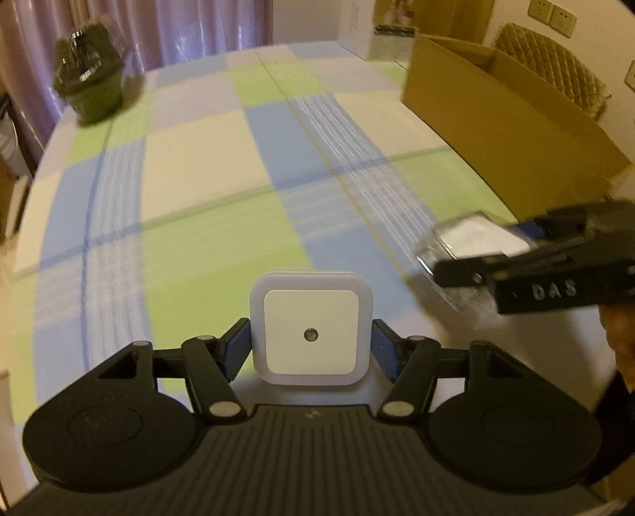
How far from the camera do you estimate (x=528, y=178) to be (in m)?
0.269

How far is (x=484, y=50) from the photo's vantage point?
37.3cm

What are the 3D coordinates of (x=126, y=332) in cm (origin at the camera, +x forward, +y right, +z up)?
(20.8, -15.6, -6.7)

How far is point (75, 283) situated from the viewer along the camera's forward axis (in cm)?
22.6

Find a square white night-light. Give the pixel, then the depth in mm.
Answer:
(310, 328), 145 mm

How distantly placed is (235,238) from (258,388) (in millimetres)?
136

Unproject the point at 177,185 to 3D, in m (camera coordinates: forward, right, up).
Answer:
(0.300, -0.149, 0.075)

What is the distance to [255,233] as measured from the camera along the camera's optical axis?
0.271 meters

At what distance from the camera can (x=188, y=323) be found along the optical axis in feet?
0.718

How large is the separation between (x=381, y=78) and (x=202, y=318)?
0.516 m

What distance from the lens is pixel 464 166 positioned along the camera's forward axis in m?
0.354

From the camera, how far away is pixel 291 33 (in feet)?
3.307

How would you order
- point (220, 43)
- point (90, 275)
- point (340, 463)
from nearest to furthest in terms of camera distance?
point (340, 463)
point (90, 275)
point (220, 43)

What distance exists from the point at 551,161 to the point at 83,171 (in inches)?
22.81

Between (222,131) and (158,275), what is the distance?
216 millimetres

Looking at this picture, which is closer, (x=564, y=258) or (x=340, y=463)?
(x=340, y=463)

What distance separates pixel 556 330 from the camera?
0.226m

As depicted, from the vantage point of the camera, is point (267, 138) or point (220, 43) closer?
point (267, 138)
